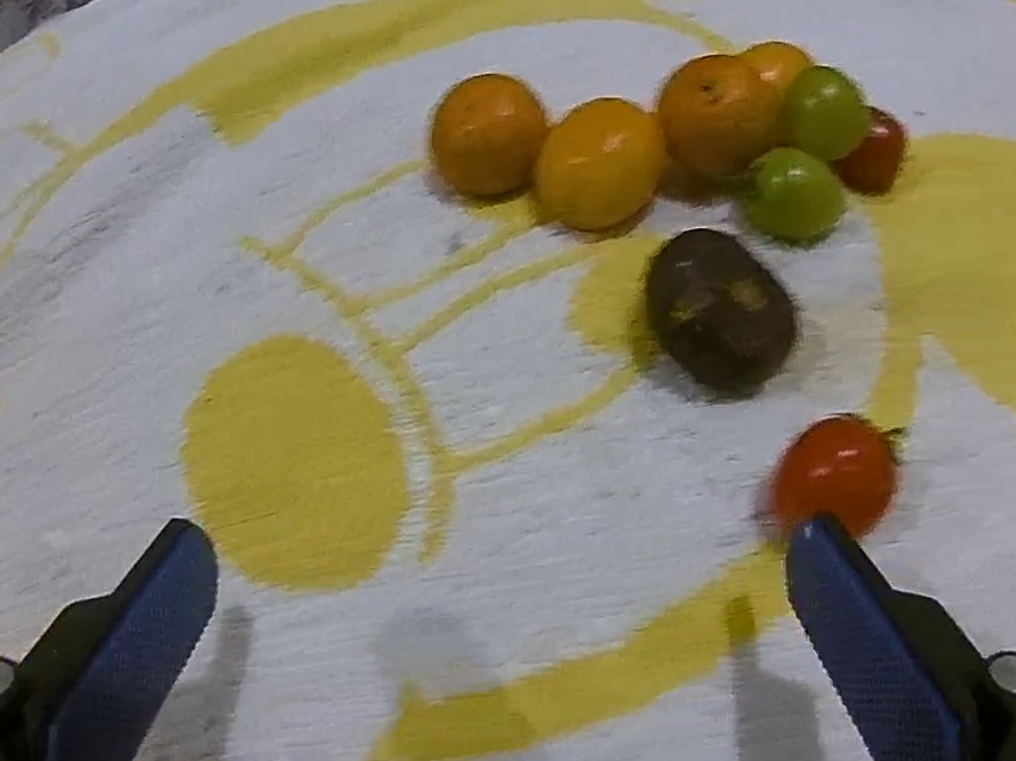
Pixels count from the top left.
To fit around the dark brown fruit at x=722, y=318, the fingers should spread 0.040 m.
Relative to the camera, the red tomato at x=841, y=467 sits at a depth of 0.129 m.
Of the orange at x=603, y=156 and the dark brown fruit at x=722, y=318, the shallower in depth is the dark brown fruit.
